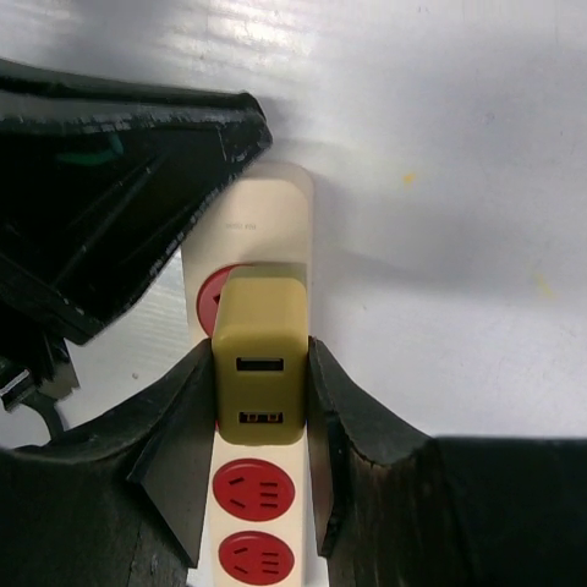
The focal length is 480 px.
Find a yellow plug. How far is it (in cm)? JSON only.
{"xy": [259, 339], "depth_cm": 13.1}
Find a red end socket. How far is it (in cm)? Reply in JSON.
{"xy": [253, 557], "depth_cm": 21.5}
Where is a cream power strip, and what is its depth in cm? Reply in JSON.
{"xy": [259, 220], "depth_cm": 15.8}
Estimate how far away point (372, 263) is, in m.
0.187
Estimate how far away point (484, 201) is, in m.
0.172
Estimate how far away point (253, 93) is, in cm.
16.4
